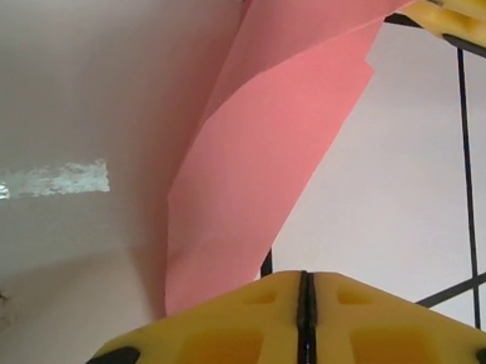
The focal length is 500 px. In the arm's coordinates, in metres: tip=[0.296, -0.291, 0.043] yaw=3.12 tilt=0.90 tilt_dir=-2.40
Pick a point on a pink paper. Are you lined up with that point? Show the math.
Pink paper: at (296, 74)
Going straight down, the gripper lands at: (210, 267)
Gap right in the image: about 0.025 m
Gap up in the image: about 0.051 m
Image right, in the arm's axes = (cos(yaw), sin(yaw)) = (cos(3.12), sin(3.12)) = (-1.000, 0.022)
Image up, in the arm's axes = (-sin(yaw), cos(yaw)) = (-0.022, -1.000)
Move = gap right * image right + gap up * image up = 0.025 * (-1.000, 0.022) + 0.051 * (-0.022, -1.000) = (-0.026, -0.050) m
Goal = tip + move = (0.296, -0.291) + (-0.026, -0.050) = (0.270, -0.341) m
Distance to move = sqrt((-0.026)^2 + (-0.050)^2) = 0.056 m
Lined up (within 0.02 m)? 0.056 >= 0.02, so no
